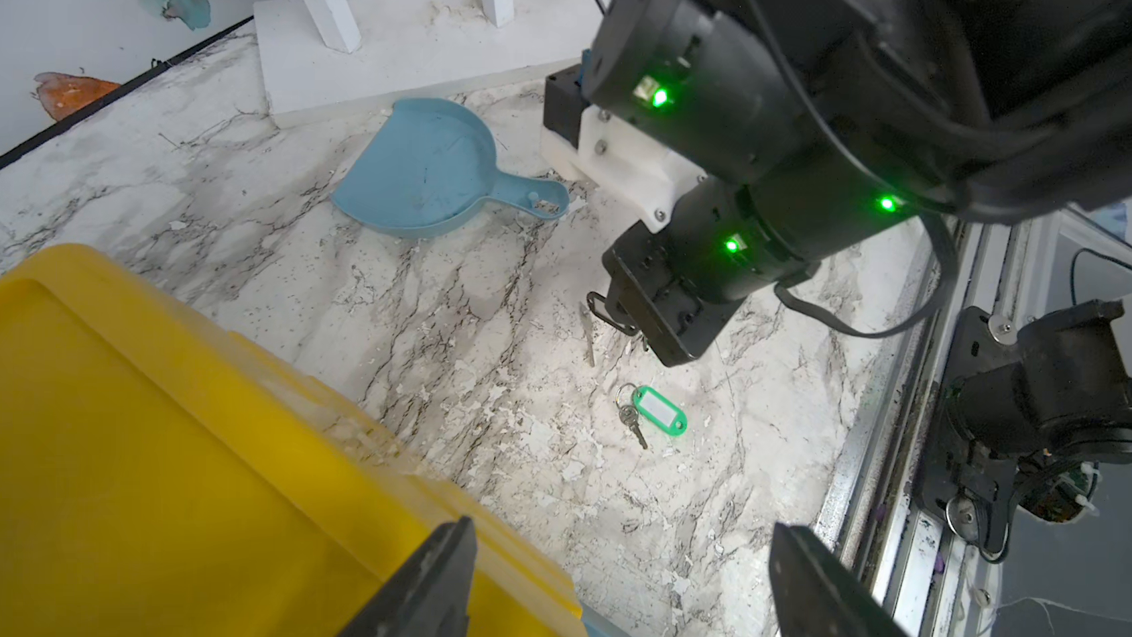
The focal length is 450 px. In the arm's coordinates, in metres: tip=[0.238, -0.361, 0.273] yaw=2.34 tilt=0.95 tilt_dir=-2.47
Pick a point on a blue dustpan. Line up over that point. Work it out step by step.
Blue dustpan: pixel (429, 168)
Going straight down, the gripper lands at: (570, 537)
Error right in the picture ≈ -0.145 m
Error up in the picture ≈ 0.286 m
Picture right, in the arm's axes = (cos(yaw), sin(yaw)) = (cos(2.34), sin(2.34)) = (-0.696, 0.718)
Picture up, in the arm's axes = (-sin(yaw), cos(yaw)) = (-0.718, -0.696)
Move = error right × picture right + error up × picture up = -0.145 × (-0.696, 0.718) + 0.286 × (-0.718, -0.696) = (-0.104, -0.303) m
New position = tip + move = (0.238, -0.361) + (-0.104, -0.303) = (0.134, -0.664) m
Distance to move = √((-0.104)² + (-0.303)²) = 0.320 m
Lined up already (within 0.02 m)? 0.320 ≥ 0.02, so no
